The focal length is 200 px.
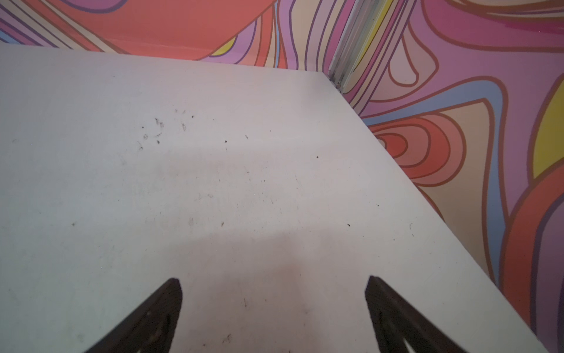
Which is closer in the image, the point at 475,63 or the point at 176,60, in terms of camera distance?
the point at 475,63

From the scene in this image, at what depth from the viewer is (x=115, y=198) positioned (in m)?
0.162

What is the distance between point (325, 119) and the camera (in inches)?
11.67

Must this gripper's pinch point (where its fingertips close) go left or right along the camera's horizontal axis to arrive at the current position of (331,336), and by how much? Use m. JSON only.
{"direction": "right", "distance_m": 0.041}

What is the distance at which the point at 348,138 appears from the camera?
280mm

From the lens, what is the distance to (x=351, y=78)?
0.417 m

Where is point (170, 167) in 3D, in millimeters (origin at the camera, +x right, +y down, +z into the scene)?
(-98, -8, 190)

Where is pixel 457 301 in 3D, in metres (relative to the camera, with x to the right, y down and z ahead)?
(0.158, 0.099, 0.167)

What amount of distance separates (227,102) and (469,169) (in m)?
0.317

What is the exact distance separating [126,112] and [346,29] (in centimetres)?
39.8

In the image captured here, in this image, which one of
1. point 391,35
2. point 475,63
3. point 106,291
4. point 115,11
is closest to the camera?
point 106,291

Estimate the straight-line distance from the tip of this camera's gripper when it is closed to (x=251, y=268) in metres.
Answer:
0.059

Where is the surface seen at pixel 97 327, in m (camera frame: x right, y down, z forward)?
(-0.101, 0.082, 0.114)

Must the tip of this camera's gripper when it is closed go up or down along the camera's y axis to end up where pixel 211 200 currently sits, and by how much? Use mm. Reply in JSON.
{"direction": "up", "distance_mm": 30}

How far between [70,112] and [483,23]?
458mm

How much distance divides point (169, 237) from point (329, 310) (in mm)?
130

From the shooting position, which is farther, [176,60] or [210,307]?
[176,60]

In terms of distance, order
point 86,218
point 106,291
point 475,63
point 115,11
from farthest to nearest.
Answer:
point 115,11 > point 475,63 > point 86,218 > point 106,291

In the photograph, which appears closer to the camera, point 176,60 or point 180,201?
point 180,201

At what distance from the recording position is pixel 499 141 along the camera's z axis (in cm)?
21.3

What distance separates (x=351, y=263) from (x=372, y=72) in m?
0.338

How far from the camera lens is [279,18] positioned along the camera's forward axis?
0.343 metres

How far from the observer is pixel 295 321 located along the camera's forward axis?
13.4 centimetres

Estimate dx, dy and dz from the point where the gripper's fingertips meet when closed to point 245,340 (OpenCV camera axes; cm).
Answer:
(-1.5, 4.5, 2.9)

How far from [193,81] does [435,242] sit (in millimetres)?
352

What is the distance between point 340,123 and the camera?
299 millimetres

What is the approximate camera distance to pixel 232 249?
155 millimetres
